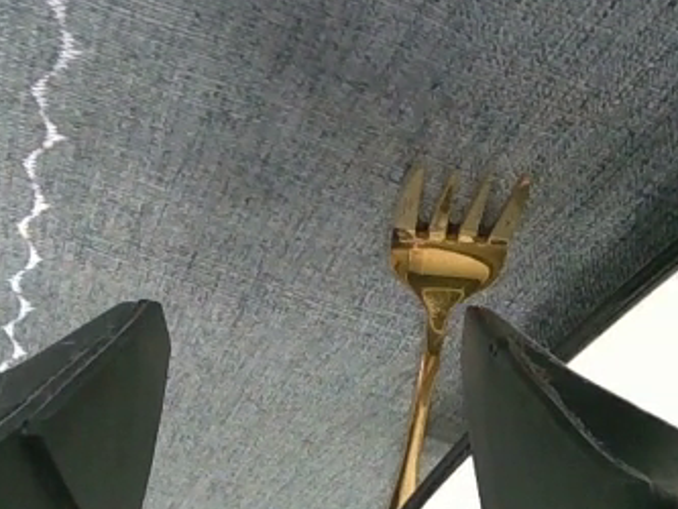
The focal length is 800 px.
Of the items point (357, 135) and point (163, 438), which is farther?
point (163, 438)

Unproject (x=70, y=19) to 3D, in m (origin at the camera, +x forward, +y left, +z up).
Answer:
(0.131, 0.045, 0.039)

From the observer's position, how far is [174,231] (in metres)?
0.17

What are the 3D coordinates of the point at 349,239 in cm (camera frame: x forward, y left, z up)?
(16.8, -0.2, 0.3)

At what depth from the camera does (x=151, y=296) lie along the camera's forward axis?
7.50 inches

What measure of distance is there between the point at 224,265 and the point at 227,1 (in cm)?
7.0

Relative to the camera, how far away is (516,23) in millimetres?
123

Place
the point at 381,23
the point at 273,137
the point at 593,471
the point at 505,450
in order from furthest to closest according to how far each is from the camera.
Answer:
the point at 273,137, the point at 381,23, the point at 505,450, the point at 593,471

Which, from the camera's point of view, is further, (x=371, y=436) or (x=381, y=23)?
(x=371, y=436)

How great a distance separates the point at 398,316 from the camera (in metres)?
0.19

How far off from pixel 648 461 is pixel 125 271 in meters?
0.14

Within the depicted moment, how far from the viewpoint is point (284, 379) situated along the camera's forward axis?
0.22m

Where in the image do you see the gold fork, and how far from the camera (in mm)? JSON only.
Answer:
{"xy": [438, 292], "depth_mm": 173}

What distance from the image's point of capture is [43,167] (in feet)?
0.53

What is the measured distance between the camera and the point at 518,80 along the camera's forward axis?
5.17 inches

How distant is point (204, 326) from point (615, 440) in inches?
5.23

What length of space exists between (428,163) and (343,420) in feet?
0.35

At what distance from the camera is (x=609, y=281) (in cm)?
16.6
